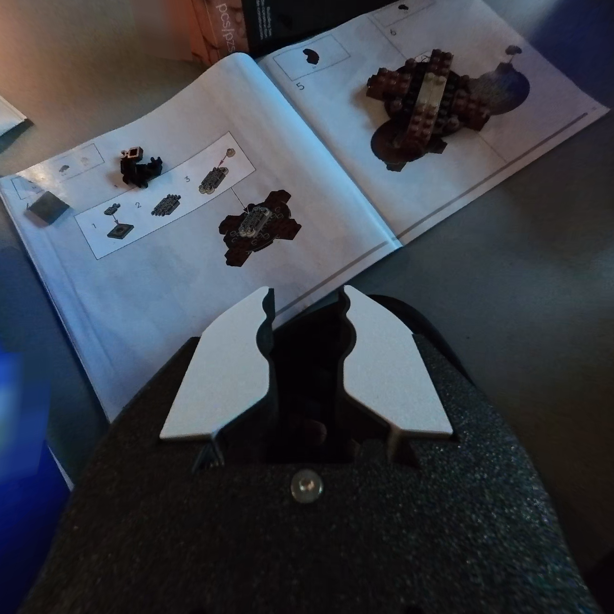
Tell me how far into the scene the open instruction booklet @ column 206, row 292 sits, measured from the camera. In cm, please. around 15.4 centimeters
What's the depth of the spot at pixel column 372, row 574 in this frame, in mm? around 40 millimeters
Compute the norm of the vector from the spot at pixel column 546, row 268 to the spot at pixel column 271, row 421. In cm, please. around 19.5 centimeters
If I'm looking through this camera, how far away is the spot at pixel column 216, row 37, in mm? around 171 millimeters
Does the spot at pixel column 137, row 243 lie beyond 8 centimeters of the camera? yes
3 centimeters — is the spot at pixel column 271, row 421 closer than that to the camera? no
